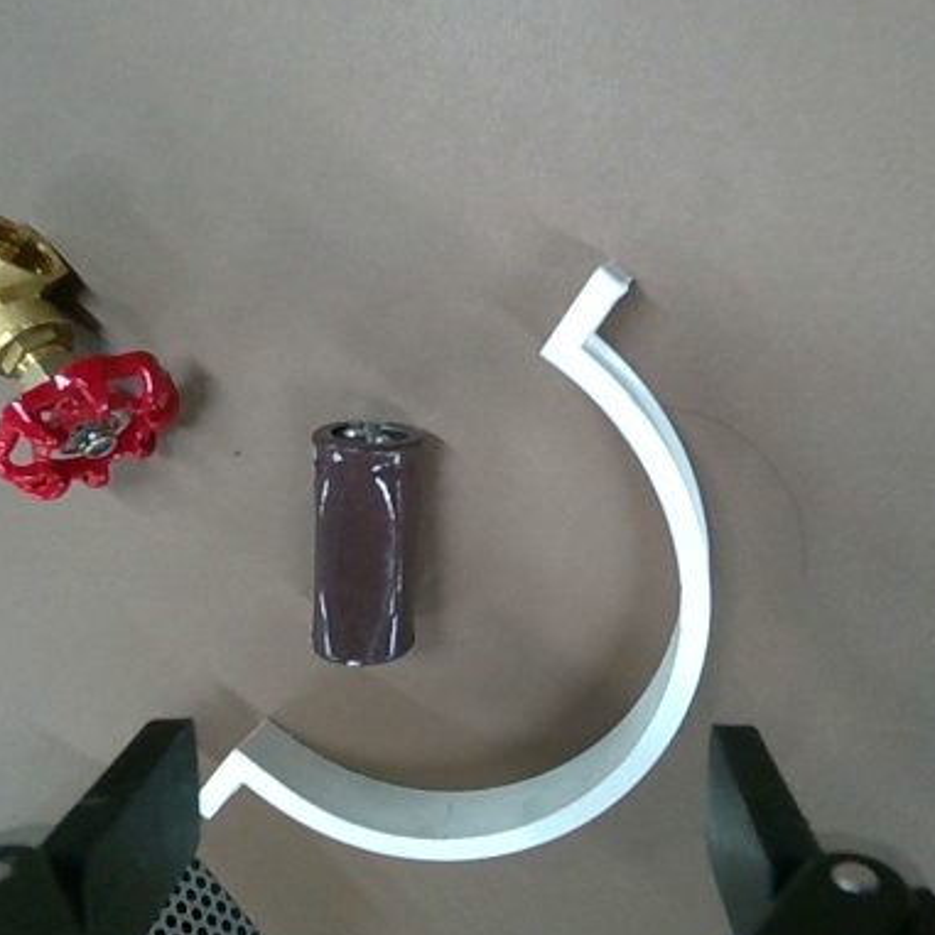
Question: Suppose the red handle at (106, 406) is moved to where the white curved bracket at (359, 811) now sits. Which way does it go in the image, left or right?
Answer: right

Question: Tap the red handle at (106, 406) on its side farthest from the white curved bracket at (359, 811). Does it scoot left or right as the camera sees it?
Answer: right

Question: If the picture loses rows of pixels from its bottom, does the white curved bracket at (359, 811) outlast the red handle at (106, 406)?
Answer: no

